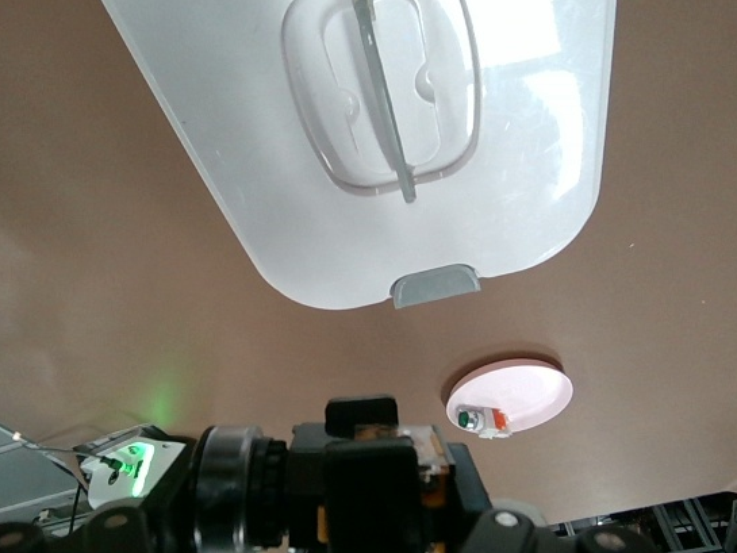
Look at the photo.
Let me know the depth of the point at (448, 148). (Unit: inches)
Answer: Roughly 12.1 in
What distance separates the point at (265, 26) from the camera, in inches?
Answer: Roughly 9.9 in
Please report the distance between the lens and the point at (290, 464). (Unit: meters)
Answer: Roughly 0.131 m
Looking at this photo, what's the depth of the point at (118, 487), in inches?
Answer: Roughly 32.0 in
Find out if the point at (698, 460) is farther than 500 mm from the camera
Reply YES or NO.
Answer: YES
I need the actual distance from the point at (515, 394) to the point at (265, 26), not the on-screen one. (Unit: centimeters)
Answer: Roughly 66.2 cm
